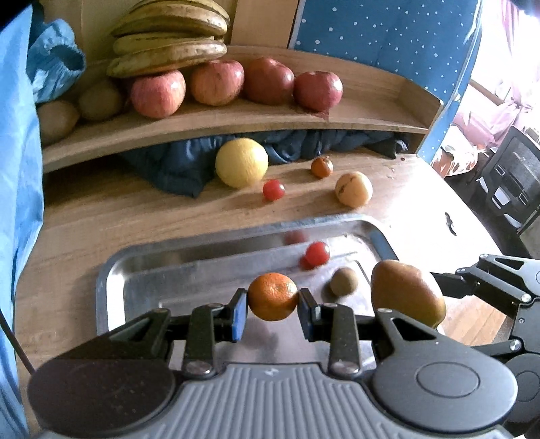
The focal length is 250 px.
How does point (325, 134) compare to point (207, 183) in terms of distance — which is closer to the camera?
point (207, 183)

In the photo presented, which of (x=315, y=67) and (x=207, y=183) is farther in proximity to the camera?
(x=315, y=67)

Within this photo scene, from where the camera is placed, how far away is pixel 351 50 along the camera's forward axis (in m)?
0.337

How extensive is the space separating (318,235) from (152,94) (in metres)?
0.231

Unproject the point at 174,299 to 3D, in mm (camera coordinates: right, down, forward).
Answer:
(-82, 55, 194)

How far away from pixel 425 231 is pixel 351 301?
0.184 meters

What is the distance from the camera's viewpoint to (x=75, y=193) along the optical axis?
0.237m

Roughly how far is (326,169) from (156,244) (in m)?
0.230

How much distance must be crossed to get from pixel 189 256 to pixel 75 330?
12.9cm

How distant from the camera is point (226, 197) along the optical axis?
278 mm

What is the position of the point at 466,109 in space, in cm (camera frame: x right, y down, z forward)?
(193.4, -124.2, 168.6)

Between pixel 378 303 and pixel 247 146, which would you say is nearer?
pixel 378 303

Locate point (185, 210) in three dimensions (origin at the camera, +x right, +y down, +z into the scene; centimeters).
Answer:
(-9.3, -2.5, 25.6)

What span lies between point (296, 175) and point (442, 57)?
461 millimetres

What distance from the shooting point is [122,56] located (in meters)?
0.180

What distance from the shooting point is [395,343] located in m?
0.066

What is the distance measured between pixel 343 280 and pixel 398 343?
5.99 inches

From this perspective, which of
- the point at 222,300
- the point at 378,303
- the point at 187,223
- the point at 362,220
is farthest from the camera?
the point at 362,220

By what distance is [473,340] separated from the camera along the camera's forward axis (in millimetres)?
214

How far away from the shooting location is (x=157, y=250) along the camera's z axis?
0.203 metres

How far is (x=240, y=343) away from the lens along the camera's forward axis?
0.184m

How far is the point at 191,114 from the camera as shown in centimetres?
25.7

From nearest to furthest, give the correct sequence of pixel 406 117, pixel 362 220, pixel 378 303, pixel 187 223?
pixel 378 303, pixel 187 223, pixel 362 220, pixel 406 117
